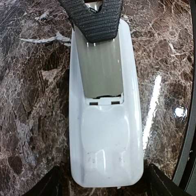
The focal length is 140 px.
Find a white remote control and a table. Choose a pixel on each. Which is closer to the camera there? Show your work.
White remote control: pixel (107, 139), depth ≈ 8.0 cm
Table: pixel (170, 89), depth ≈ 10.9 cm
Compare the depths: 8.0 < 10.9
Closer to the camera: white remote control
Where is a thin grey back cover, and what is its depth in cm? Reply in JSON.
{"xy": [98, 69], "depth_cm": 7.5}
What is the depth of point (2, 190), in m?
0.090
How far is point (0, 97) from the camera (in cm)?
11.0
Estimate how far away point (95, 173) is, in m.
0.076
